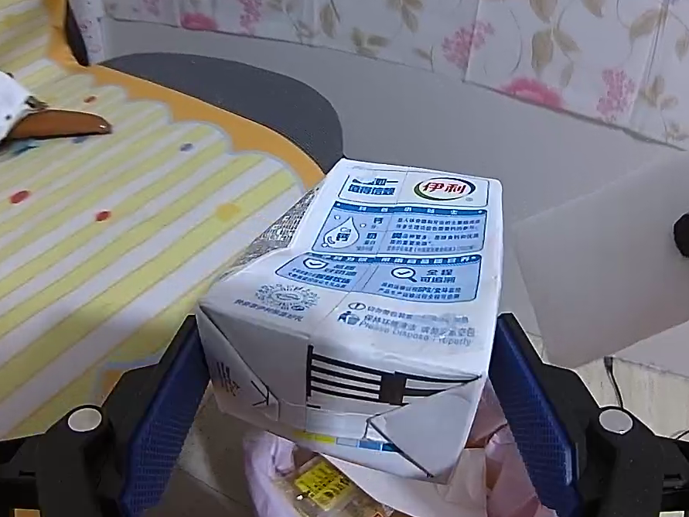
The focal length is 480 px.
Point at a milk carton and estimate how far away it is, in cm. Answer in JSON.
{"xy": [349, 333], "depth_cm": 9.2}
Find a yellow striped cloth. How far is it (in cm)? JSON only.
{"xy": [44, 302], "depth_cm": 20.1}
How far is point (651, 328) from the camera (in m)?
0.17
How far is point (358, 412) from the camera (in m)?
0.09
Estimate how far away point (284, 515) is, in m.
0.29
